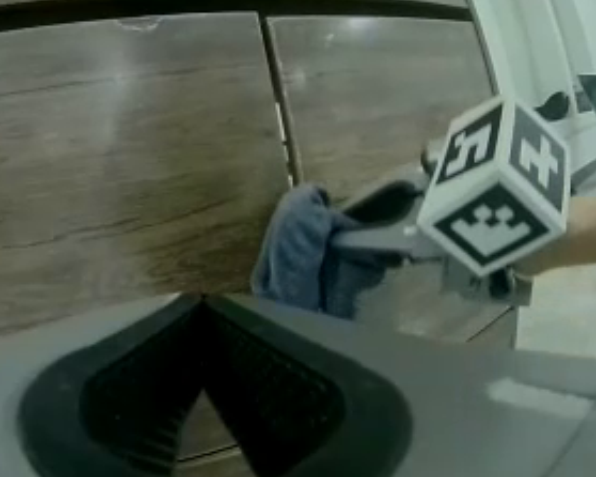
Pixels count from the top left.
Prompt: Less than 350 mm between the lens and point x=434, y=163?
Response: yes

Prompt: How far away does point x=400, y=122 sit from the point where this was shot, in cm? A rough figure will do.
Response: 37 cm

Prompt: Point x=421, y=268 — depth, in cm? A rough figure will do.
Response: 42 cm

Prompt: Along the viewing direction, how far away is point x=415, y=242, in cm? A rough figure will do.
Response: 25 cm

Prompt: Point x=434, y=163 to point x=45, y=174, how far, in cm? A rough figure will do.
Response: 30 cm

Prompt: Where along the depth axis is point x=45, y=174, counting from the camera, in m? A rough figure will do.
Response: 0.20 m

